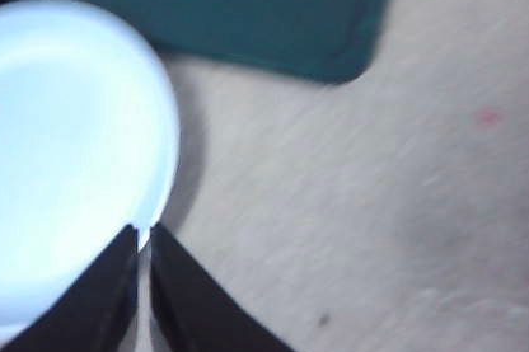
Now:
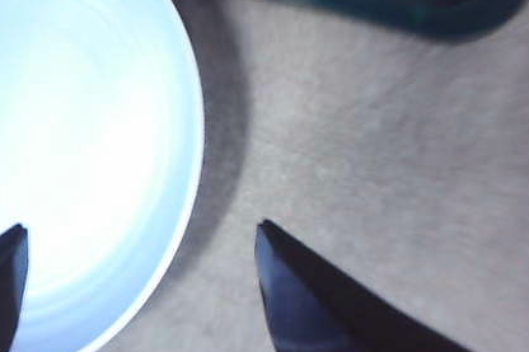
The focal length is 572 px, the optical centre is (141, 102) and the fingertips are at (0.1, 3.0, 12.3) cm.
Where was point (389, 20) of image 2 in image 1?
[292, 73]
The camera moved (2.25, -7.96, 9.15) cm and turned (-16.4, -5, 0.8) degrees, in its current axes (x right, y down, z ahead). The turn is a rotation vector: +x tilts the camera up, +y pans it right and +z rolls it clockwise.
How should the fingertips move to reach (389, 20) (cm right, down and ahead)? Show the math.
Match in image 1: (292, 73)
Lens distortion: small
With the camera's turn undone = (292, 73) rotated by (16.4, 5, -0.8) degrees = (356, -105)
Shift in y = -105 - 20 = -125 px
Pixels from centre = -105 - 102 = -207 px
Depth = (focal length * move down - pixels from centre * move ahead) / shift = (572 * (-7.96) - (-207) * 9.15) / (-125) = (-4553.12 - (-1894.05)) / (-125) = -2659.07 / (-125) = 21.3 cm
Right of the camera = (x - centre x) * depth / focal length = (389 - 141) * 21.3 / 572 = 9.2 cm
Down from the camera = (y - centre y) * depth / focal length = (20 - 102) * 21.3 / 572 = -3.1 cm
Offset = (right, down, depth) - fingertips = (9.2, -3.1, 21.3) - (0.1, 3.0, 12.3) = (9.1, -6.1, 9.0) cm
Between the fingers? no
